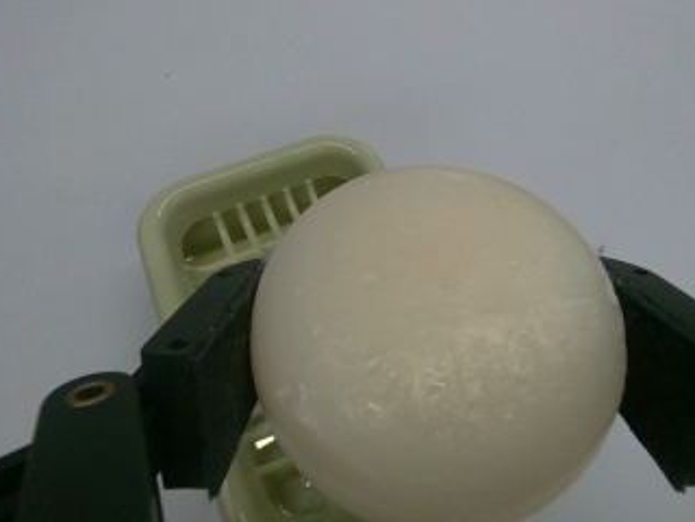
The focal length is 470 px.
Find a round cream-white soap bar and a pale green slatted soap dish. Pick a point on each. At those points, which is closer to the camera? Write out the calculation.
Round cream-white soap bar: at (439, 362), depth ≈ 6.8 cm
Pale green slatted soap dish: at (216, 220), depth ≈ 16.6 cm
Depths: 6.8 < 16.6
Closer: round cream-white soap bar
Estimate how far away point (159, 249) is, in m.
0.147
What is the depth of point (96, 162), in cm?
19.7
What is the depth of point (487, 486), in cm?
6.4
